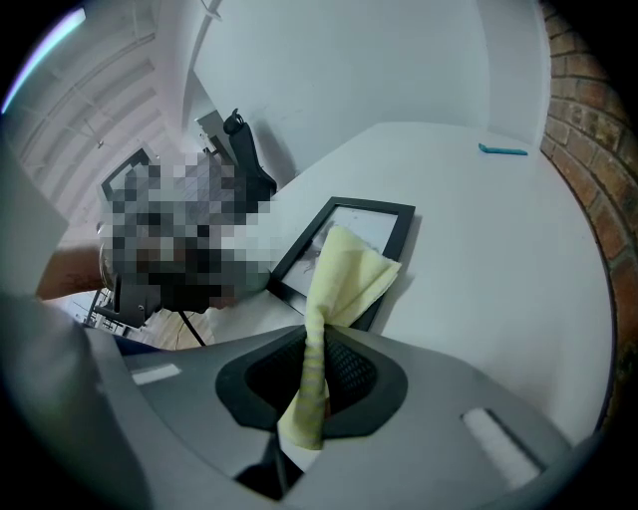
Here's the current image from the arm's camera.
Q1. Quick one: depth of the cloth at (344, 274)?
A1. 12.0 cm.

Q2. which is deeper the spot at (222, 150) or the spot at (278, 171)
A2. The spot at (222, 150).

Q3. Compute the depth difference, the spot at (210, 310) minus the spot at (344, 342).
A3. 10.1 cm.

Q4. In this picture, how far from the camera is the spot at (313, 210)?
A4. 22.6 cm.

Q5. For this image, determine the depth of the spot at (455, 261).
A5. 10.9 cm.

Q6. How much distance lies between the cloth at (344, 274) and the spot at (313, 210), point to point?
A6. 13.6 cm.

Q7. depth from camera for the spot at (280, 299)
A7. 14.0 cm.

